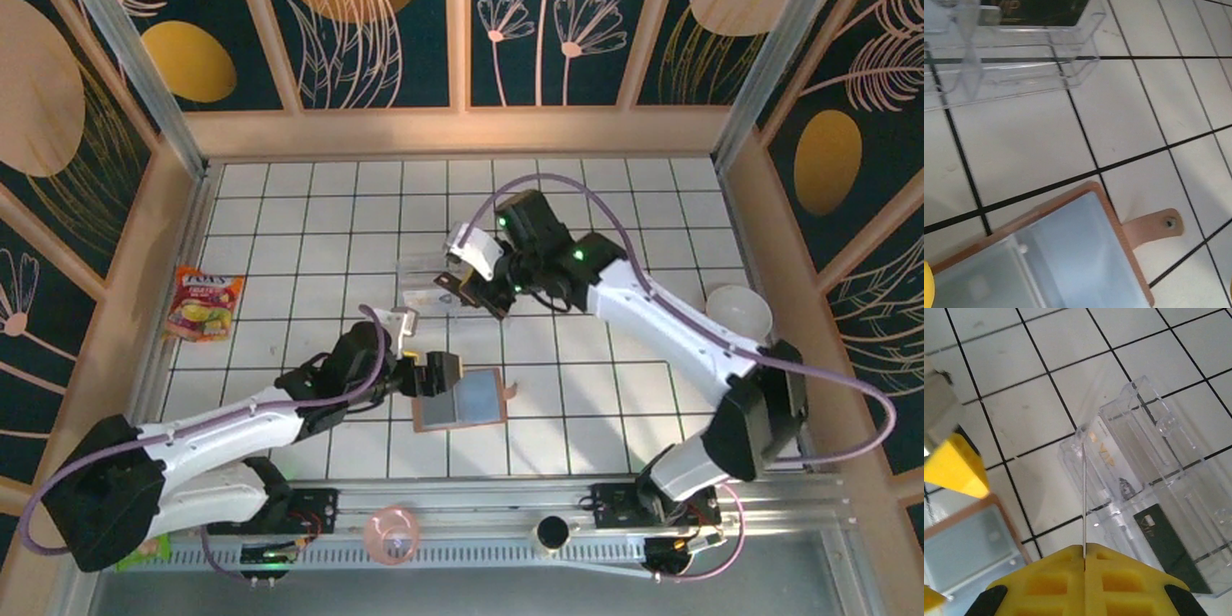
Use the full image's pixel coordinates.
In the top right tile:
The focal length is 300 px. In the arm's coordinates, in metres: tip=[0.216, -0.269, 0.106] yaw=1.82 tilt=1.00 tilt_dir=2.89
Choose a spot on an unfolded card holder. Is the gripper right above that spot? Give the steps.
Unfolded card holder: at (1086, 241)
Where the gripper would land: (983, 279)
Offset right in the picture ~ 0.069 m
Offset up in the picture ~ 0.026 m
Picture right, in the arm's axes = (cos(yaw), sin(yaw)) = (cos(1.82), sin(1.82)) = (-0.247, 0.969)
Picture up, in the arm's axes = (-sin(yaw), cos(yaw)) = (-0.969, -0.247)
Move = offset right * picture right + offset up * picture up = 0.069 * (-0.247, 0.969) + 0.026 * (-0.969, -0.247) = (-0.042, 0.060) m
Target = tip + move = (0.216, -0.269) + (-0.042, 0.060) = (0.174, -0.209) m
Distance to move = sqrt((-0.042)**2 + 0.060**2) = 0.073 m
Lined up (within 0.02 m)? 0.073 >= 0.02, so no
